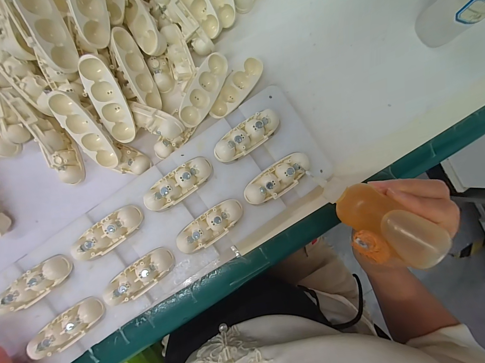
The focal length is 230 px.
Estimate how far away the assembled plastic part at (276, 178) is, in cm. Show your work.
Edge pixels: (246, 201), (308, 158)
Actual size ≈ 6.6 cm
Size in the image = √((308 − 246)² + (201 − 158)²) = 75 px
Distance = focal length × actual size ÷ size in the image = 230 × 6.6 ÷ 75 = 20.2 cm
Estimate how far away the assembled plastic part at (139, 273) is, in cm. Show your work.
Edge pixels: (105, 302), (172, 252)
Actual size ≈ 7.1 cm
Size in the image = √((172 − 105)² + (302 − 252)²) = 84 px
Distance = focal length × actual size ÷ size in the image = 230 × 7.1 ÷ 84 = 19.4 cm
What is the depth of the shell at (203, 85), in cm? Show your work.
Edge pixels: (222, 54), (184, 125)
Actual size ≈ 6.8 cm
Size in the image = √((222 − 184)² + (125 − 54)²) = 81 px
Distance = focal length × actual size ÷ size in the image = 230 × 6.8 ÷ 81 = 19.3 cm
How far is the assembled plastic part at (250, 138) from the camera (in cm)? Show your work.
Edge pixels: (215, 157), (277, 115)
Actual size ≈ 6.4 cm
Size in the image = √((277 − 215)² + (157 − 115)²) = 75 px
Distance = focal length × actual size ÷ size in the image = 230 × 6.4 ÷ 75 = 19.6 cm
